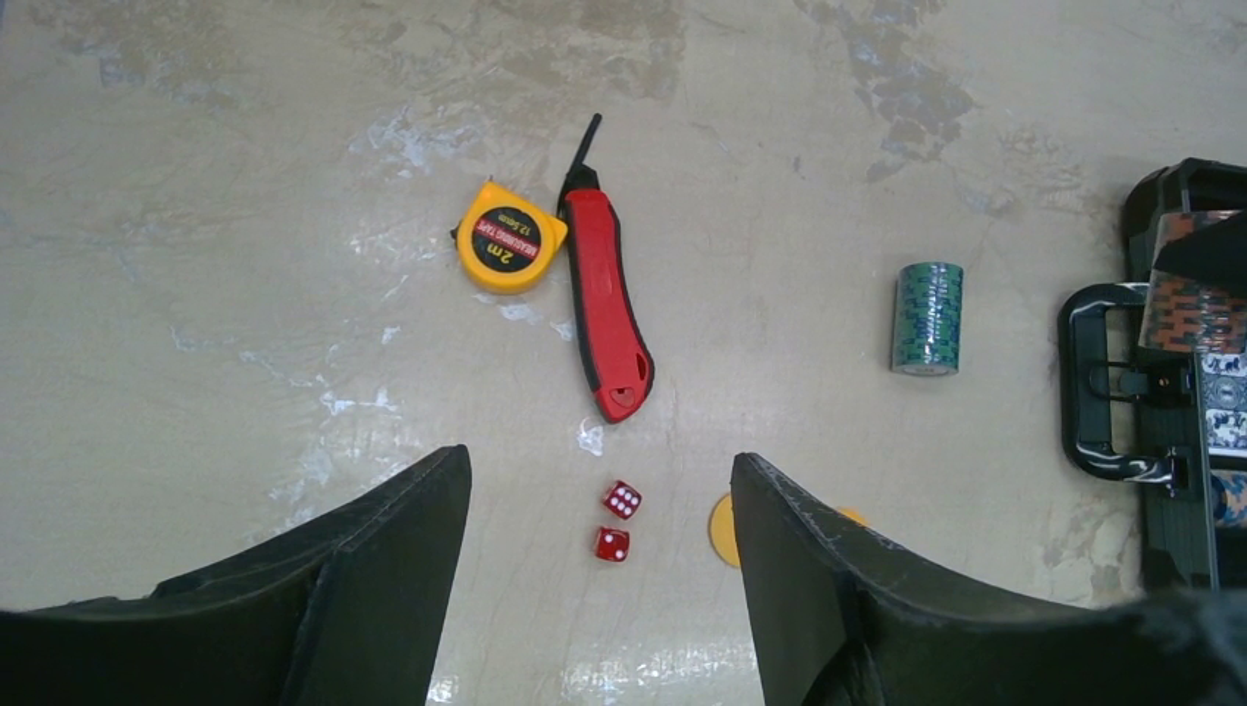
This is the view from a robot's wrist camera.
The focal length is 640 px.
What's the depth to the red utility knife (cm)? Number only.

37.2

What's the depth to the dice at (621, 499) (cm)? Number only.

36.9

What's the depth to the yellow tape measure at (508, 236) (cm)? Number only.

37.1

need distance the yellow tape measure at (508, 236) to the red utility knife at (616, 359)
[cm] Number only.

9.6

